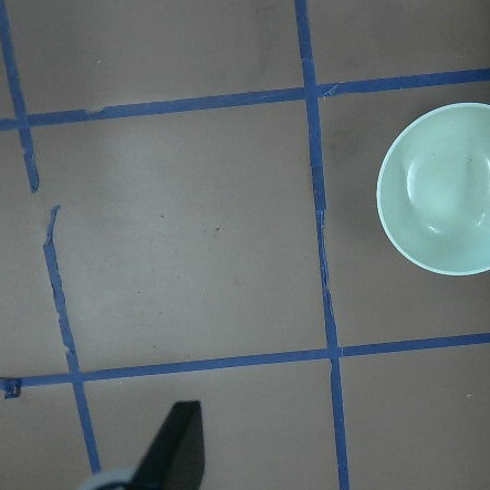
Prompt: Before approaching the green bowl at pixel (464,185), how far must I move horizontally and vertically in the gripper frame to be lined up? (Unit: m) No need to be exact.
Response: 0.12 right; 0.06 up

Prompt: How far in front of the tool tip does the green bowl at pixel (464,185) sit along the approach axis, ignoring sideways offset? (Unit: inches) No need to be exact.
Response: 12

